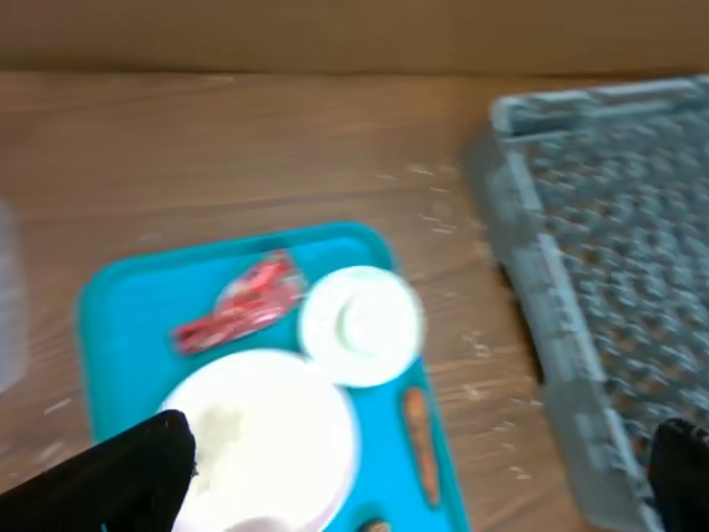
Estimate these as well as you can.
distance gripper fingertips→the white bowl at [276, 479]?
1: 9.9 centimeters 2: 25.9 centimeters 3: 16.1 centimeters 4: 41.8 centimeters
4
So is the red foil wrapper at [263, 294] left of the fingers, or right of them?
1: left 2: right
1
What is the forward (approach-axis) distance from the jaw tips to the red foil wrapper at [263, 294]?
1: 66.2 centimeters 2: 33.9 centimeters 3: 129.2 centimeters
2
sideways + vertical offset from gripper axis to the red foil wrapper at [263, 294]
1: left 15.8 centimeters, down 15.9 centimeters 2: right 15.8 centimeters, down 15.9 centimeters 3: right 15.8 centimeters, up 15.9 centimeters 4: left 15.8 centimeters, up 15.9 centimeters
1
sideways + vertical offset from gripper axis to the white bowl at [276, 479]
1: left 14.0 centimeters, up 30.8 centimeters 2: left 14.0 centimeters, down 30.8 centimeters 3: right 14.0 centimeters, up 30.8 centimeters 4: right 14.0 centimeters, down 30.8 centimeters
2
